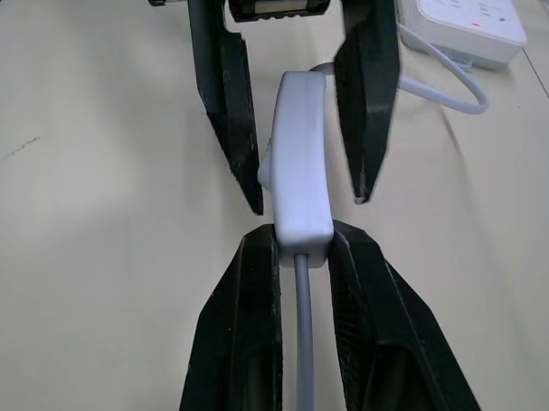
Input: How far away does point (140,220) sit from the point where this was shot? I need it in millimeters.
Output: About 168 mm.
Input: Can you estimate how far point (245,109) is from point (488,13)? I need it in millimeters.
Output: About 272 mm.
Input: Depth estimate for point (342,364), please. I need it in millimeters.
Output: About 78 mm.
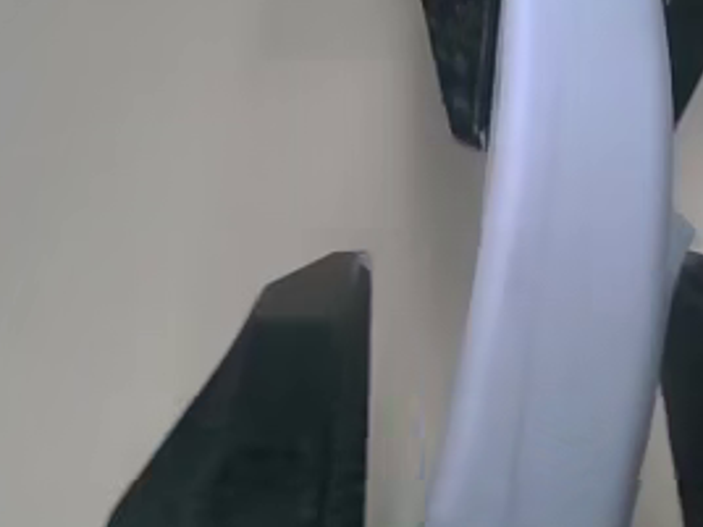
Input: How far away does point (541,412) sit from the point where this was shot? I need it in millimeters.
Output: About 69 mm.
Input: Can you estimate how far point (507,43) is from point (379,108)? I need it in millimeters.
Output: About 109 mm.
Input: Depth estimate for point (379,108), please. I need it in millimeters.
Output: About 191 mm.
